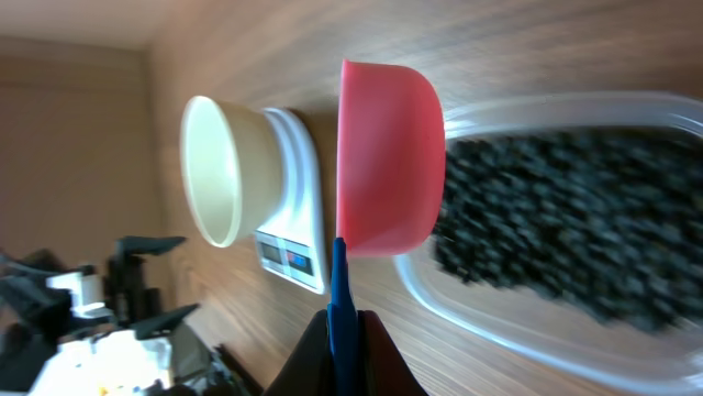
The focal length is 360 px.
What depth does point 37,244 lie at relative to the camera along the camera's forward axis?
2.938 ft

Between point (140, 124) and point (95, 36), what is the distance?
0.786 feet

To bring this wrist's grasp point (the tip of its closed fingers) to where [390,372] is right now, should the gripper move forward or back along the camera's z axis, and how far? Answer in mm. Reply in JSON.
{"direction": "back", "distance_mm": 33}

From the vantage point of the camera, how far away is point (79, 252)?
0.945 metres

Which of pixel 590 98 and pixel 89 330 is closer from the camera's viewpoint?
pixel 590 98

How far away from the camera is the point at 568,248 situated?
18.1 cm

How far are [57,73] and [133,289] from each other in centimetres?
75.3

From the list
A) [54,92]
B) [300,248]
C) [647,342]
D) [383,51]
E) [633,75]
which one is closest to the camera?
[647,342]

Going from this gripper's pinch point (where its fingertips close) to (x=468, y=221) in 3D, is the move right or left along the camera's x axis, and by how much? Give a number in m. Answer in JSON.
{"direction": "right", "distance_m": 0.071}

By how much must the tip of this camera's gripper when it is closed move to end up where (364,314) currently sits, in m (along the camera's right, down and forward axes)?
(0.004, -0.006, -0.007)

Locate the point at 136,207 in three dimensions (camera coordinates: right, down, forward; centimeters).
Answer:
(-61.1, 2.9, 102.5)

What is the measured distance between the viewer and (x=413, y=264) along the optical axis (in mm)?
224

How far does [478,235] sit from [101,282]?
452mm

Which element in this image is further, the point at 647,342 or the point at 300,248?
the point at 300,248

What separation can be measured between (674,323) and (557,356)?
48mm

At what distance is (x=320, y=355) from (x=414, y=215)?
6.2 cm

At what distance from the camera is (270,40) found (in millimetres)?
446

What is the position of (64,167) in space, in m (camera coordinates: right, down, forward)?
(-0.738, -0.077, 0.918)

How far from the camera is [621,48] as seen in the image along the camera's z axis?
182 mm

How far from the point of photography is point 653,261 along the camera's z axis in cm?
15.2

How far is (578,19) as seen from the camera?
7.65 inches

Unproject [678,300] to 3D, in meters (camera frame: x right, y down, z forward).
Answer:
(0.137, 0.043, 0.146)

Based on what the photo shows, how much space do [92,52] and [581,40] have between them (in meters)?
1.140

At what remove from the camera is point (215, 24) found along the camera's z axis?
57.1 centimetres

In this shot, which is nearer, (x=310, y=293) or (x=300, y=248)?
(x=300, y=248)

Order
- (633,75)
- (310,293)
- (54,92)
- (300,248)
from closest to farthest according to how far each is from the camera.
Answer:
(633,75)
(300,248)
(310,293)
(54,92)

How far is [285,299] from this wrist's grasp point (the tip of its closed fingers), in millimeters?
456
